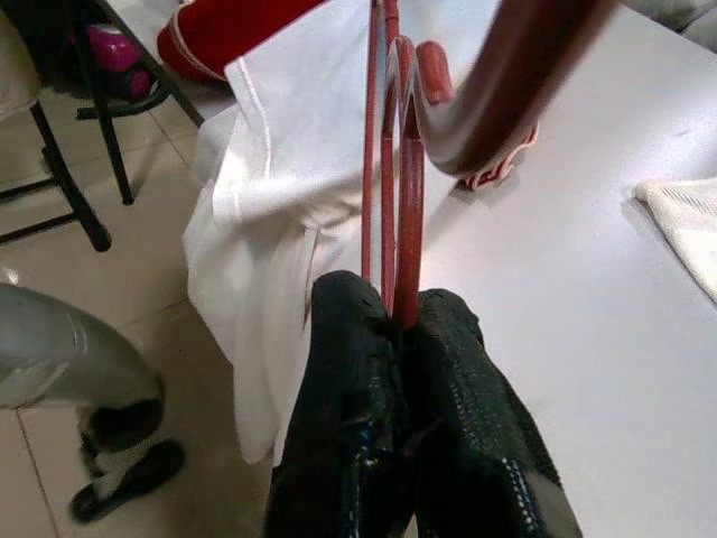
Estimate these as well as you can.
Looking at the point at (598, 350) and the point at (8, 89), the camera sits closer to the point at (598, 350).
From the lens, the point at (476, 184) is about three hundred seven millimetres away.
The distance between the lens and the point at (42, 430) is seven hundred seventy-six millimetres.
